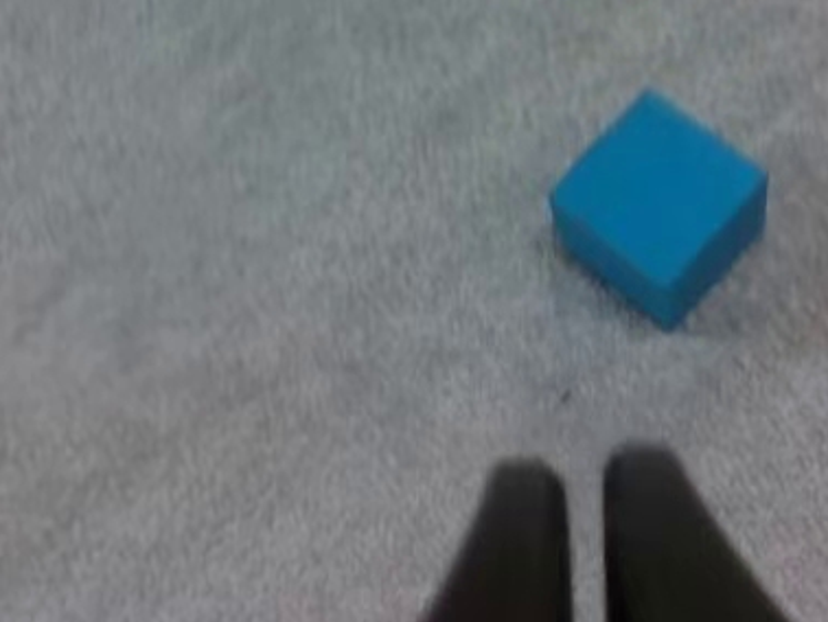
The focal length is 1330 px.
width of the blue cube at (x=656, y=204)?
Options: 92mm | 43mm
43mm
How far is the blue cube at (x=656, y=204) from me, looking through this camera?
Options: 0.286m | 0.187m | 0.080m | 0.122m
0.286m
